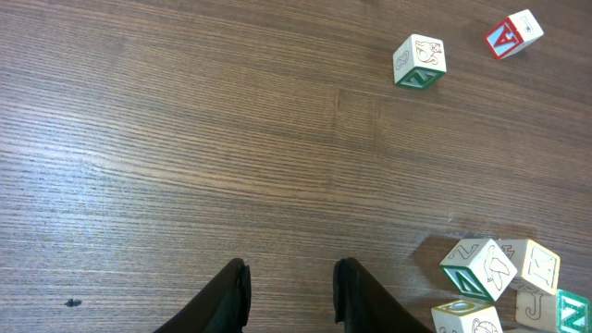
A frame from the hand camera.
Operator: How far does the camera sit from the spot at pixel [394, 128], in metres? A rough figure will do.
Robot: That's 0.25 m.
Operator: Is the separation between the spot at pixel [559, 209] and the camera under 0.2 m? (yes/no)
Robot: No
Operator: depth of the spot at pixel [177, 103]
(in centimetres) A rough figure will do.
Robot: It's about 21 cm away.
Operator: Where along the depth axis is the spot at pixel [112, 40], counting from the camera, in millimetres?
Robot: 211 mm from the camera.
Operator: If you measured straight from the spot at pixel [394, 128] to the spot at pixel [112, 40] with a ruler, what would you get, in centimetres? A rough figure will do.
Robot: Around 22 cm.
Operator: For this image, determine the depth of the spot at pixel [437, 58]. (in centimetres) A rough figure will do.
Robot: Close to 24 cm.
